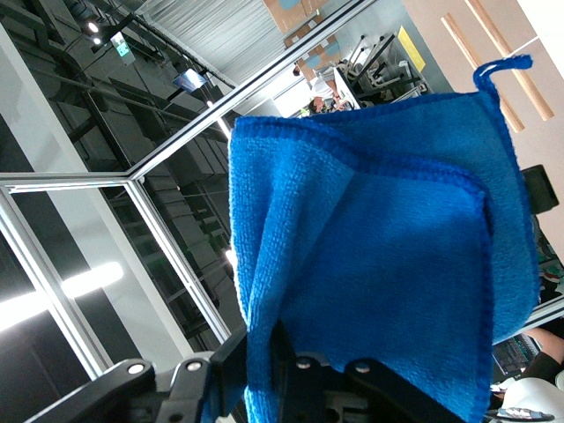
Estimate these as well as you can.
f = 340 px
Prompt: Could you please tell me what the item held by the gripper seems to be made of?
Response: It seems to be made of a soft, fluffy fabric, such as microfibre or terry cloth.

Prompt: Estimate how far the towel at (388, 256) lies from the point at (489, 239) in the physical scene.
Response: My estimate is 0.043 meters.

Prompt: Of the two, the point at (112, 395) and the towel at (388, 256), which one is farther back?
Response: The towel at (388, 256) is the farther one.

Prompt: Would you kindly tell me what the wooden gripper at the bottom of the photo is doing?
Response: The gripper is black, not wooden; it's holding a cloth.

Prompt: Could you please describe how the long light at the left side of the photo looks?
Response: It looks like a bright white, overexposed strip with a soft glow around it.

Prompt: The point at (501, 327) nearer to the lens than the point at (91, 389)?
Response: no

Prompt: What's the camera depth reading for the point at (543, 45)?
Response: 0.581 meters or so.

